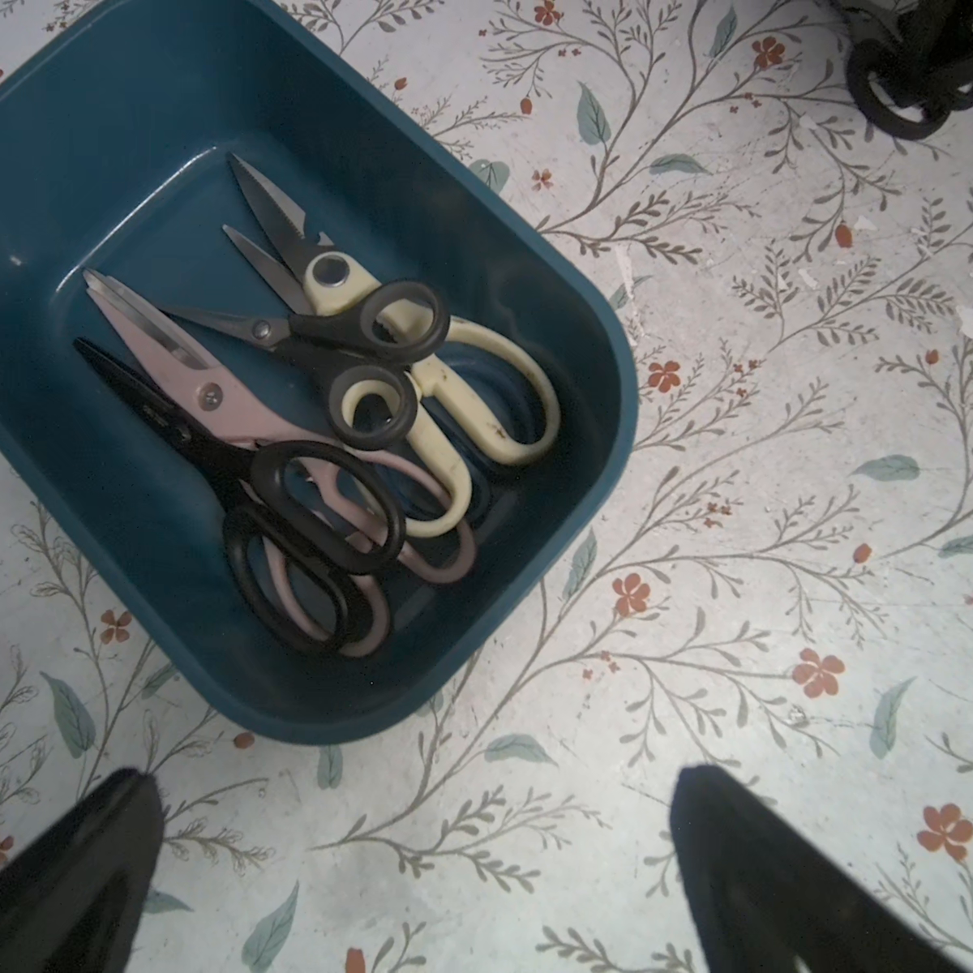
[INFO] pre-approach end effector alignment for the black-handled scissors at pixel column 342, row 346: left by 1.0 inches, up by 1.5 inches
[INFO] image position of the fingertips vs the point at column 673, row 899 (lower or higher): higher
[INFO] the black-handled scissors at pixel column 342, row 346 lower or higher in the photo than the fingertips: higher
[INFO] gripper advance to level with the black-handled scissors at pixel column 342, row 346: 5.7 inches
